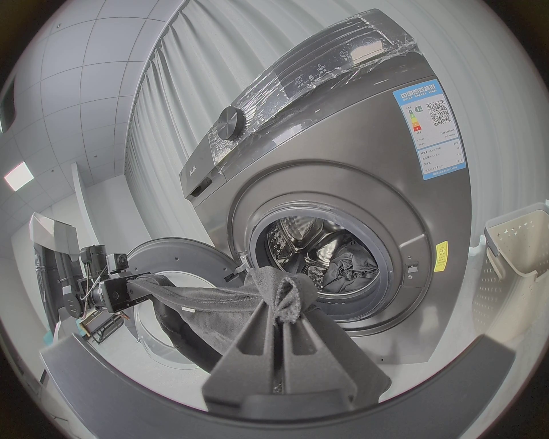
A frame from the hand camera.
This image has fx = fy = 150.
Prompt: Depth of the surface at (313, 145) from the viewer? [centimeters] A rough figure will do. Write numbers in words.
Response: Nineteen centimetres

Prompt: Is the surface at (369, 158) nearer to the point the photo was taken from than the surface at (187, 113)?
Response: Yes

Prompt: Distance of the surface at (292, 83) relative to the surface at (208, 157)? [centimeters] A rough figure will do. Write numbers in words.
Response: Twenty-three centimetres

